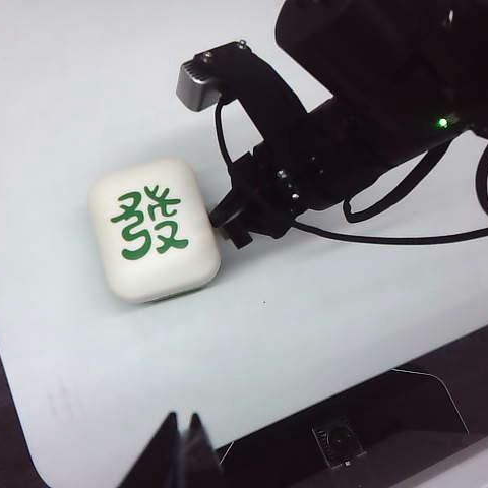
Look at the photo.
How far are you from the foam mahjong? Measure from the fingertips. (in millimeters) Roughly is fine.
251
